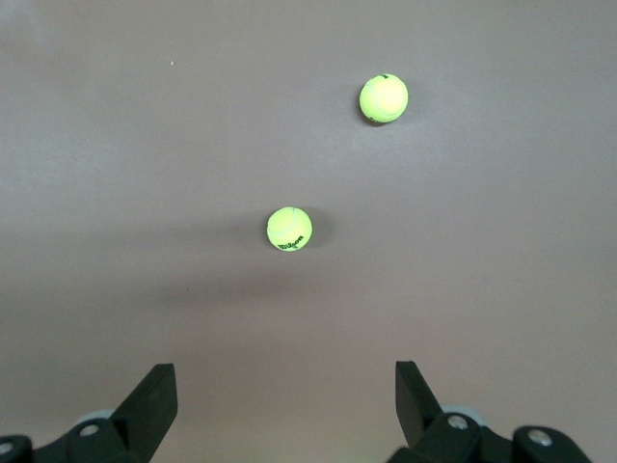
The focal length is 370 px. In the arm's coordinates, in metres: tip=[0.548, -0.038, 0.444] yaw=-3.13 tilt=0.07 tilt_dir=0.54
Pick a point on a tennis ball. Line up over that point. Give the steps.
Tennis ball: at (384, 96)
Where the gripper would land: (317, 228)
Gap right in the picture ≈ 0.096 m
Gap up in the picture ≈ 0.192 m
Picture right, in the arm's axes = (cos(yaw), sin(yaw)) = (cos(-3.13), sin(-3.13)) = (-1.000, -0.012)
Picture up, in the arm's axes = (-sin(yaw), cos(yaw)) = (0.012, -1.000)
Move = gap right × picture right + gap up × picture up = 0.096 × (-1.000, -0.012) + 0.192 × (0.012, -1.000) = (-0.094, -0.193) m
New position = tip + move = (0.548, -0.038) + (-0.094, -0.193) = (0.454, -0.231) m
Length of the move = √((-0.094)² + (-0.193)²) = 0.215 m
Lined up before the move (within 0.02 m)? 0.215 ≥ 0.02, so no
